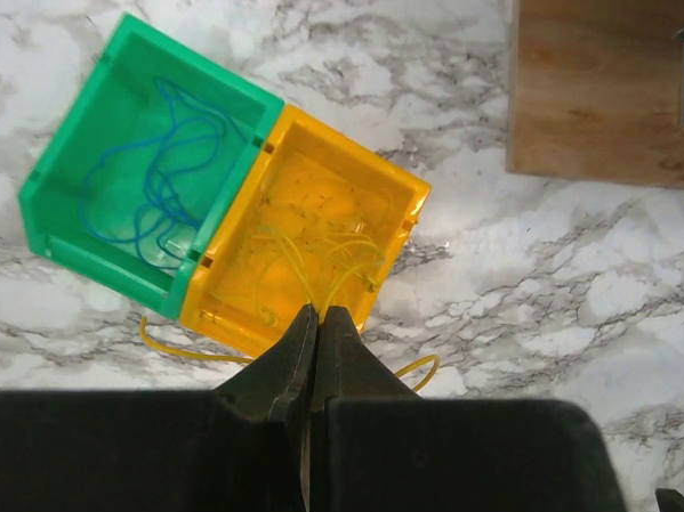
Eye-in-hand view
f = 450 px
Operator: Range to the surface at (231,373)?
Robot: 38.0 centimeters
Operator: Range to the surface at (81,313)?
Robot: 36.5 centimeters
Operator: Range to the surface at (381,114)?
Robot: 40.2 centimeters
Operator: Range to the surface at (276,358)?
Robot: 9.6 centimeters
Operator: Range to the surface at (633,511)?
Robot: 42.9 centimeters
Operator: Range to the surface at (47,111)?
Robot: 36.4 centimeters
